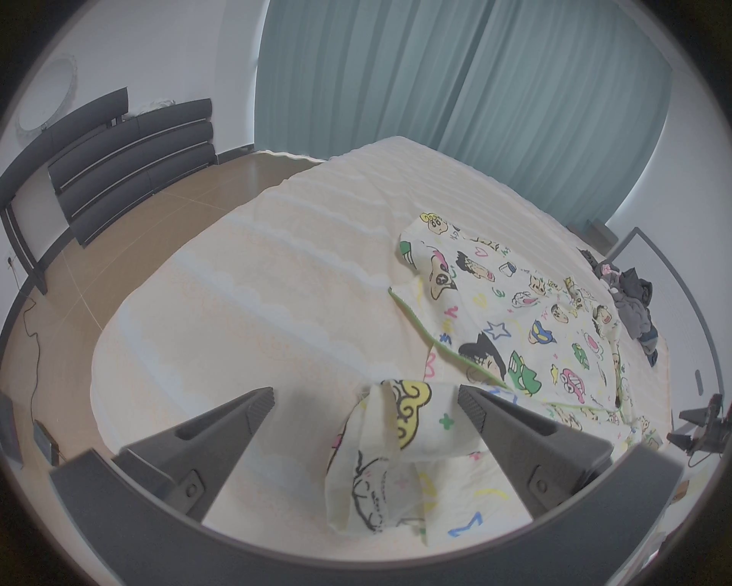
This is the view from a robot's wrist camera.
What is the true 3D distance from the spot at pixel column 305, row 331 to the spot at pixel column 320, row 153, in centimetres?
Around 190.4 cm.
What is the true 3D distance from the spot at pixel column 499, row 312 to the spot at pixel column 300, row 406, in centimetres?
Around 20.5 cm.
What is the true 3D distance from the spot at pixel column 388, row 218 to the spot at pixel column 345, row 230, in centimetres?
Around 7.8 cm.
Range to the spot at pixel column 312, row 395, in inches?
Looks like 4.2 in.
